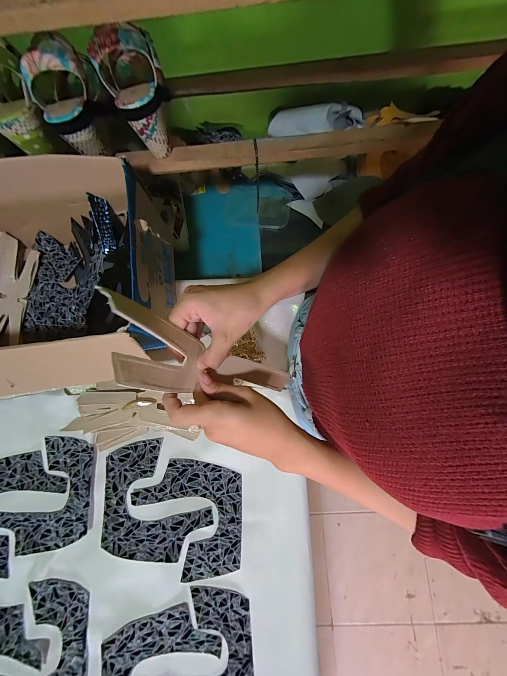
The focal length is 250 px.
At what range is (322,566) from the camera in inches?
40.58

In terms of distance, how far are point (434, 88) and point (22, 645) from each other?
1389 millimetres

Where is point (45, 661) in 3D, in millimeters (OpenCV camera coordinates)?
(-317, 494, 389)

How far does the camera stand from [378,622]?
985 mm

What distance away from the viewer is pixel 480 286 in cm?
13.7

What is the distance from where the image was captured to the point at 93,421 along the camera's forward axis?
0.438 m

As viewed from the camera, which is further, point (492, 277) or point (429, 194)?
point (429, 194)

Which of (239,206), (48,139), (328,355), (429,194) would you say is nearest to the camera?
(429,194)

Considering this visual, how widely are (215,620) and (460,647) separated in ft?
4.052

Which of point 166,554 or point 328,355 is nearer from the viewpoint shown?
point 328,355

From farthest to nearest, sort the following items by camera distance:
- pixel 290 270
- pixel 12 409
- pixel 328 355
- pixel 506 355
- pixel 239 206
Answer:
1. pixel 239 206
2. pixel 12 409
3. pixel 290 270
4. pixel 328 355
5. pixel 506 355

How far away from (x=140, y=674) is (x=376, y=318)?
0.634 meters

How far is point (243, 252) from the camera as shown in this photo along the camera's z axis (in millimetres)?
657

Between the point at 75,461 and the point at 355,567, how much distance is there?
1.171 meters

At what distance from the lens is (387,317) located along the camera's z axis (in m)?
0.166

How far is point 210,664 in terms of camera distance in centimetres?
40.2

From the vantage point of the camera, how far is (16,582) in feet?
1.364

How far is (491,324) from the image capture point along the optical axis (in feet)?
0.446

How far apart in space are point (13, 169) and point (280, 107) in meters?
0.621

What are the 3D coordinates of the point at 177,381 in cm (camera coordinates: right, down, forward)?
(-7.3, 4.2, 24.5)

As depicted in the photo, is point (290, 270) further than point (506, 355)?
Yes

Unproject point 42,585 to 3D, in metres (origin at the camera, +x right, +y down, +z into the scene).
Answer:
(-0.341, 0.401, 0.412)

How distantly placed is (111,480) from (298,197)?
0.757m
